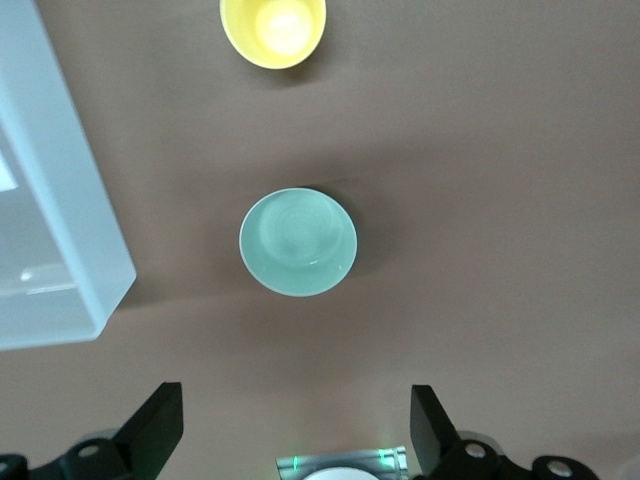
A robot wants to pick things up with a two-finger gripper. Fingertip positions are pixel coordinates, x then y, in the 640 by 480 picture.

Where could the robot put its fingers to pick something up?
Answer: [[332, 244], [363, 248]]

